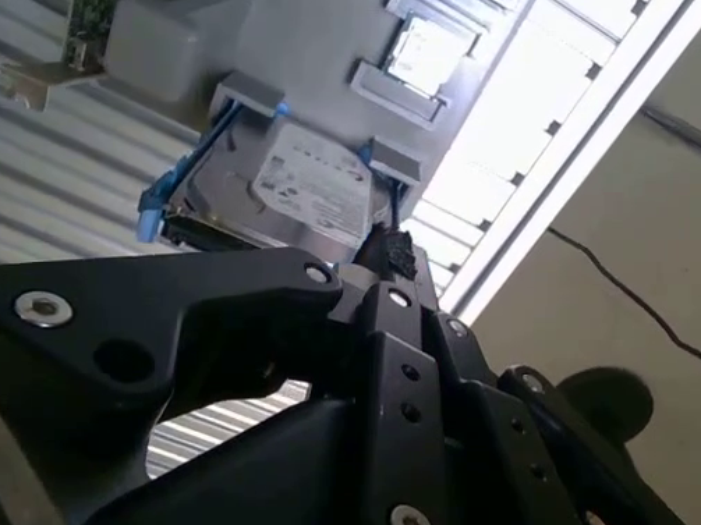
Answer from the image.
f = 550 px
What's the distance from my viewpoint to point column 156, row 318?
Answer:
roughly 0.08 m
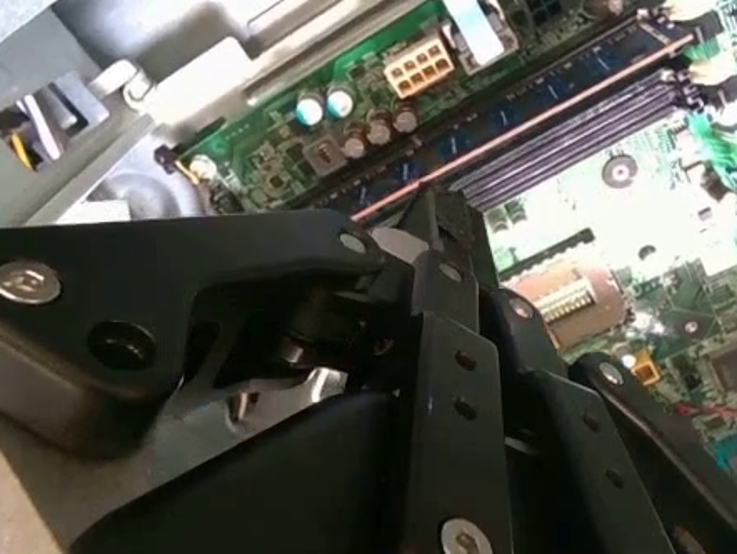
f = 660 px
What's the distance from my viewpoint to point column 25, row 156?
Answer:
roughly 0.20 m
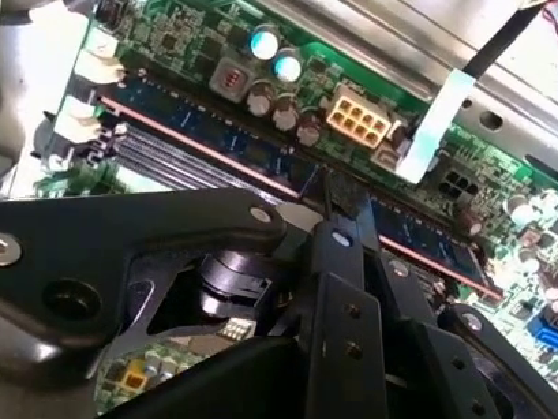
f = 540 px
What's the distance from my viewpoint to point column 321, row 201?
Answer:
roughly 0.15 m
